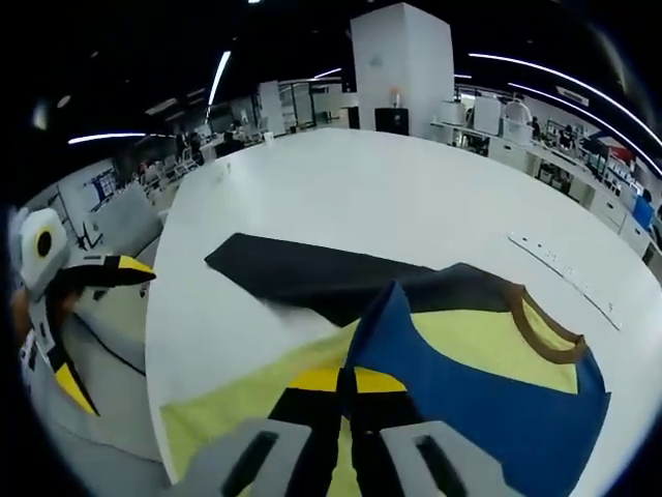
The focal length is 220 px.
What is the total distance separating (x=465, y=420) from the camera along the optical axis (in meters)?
0.123

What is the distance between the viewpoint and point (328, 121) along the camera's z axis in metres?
4.821

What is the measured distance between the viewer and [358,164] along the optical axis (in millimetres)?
617

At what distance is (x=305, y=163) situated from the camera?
68.5 cm

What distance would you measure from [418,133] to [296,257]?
250.3 cm

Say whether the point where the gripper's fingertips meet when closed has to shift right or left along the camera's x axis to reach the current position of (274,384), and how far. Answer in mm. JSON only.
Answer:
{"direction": "left", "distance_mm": 73}

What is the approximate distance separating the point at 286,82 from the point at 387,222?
5.999 metres

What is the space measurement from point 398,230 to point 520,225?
10.81 inches

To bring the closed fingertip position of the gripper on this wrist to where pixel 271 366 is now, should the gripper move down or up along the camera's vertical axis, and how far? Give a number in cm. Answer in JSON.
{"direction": "down", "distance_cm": 4.1}

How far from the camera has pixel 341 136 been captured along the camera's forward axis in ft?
3.578

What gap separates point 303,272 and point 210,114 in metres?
5.692

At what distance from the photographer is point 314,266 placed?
0.936 ft

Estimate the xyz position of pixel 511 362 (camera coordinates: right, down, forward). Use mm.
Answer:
(167, 96, 152)

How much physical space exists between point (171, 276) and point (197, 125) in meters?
5.502

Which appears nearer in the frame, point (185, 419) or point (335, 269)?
point (185, 419)

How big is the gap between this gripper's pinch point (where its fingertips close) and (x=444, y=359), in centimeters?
9.5

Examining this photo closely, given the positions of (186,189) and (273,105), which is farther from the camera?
(273,105)

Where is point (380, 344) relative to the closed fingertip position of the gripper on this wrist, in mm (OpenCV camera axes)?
(12, -7, 0)

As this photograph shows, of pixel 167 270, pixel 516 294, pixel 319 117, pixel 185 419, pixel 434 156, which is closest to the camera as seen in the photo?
pixel 185 419

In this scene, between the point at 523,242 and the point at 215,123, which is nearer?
the point at 523,242

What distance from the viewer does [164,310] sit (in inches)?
9.67

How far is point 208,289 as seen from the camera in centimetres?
27.1

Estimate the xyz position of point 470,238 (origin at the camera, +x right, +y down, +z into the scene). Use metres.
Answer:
(0.205, -0.044, 0.306)

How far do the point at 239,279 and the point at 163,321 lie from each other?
0.139 metres

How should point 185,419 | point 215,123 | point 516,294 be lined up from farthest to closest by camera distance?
1. point 215,123
2. point 516,294
3. point 185,419

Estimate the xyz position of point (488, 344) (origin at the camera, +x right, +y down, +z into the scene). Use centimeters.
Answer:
(14.7, 7.8, 17.3)

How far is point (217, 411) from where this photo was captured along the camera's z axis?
14.7cm
